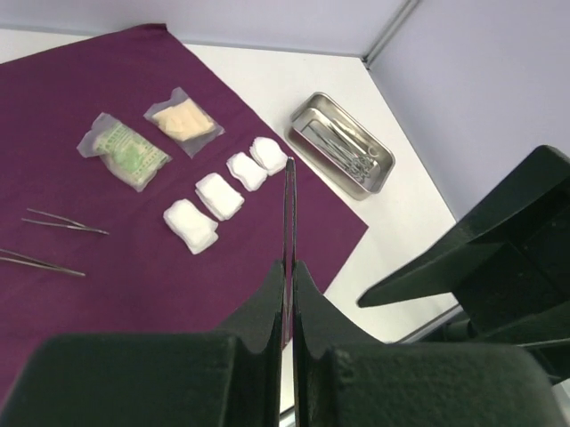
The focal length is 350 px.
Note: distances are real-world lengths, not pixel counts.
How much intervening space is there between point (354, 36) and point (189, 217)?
732 millimetres

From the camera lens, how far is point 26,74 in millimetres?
526

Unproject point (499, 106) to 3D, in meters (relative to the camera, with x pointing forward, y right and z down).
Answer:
(0.795, 0.482, -0.254)

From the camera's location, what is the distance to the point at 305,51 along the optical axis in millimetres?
921

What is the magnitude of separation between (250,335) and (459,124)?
3.127 feet

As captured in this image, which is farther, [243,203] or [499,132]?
[499,132]

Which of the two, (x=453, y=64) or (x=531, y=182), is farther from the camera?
(x=453, y=64)

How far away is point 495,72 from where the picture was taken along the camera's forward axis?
2.580ft

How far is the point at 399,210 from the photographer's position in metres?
0.783

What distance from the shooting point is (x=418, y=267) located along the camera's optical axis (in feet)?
0.577

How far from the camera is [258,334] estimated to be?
0.071 metres

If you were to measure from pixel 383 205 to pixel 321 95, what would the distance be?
11.07 inches

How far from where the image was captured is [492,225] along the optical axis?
0.174 metres

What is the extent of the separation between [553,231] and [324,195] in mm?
528

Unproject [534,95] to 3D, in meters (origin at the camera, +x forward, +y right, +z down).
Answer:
(0.736, 0.523, -0.259)

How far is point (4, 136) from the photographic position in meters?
0.473

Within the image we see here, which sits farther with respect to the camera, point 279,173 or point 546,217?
point 279,173
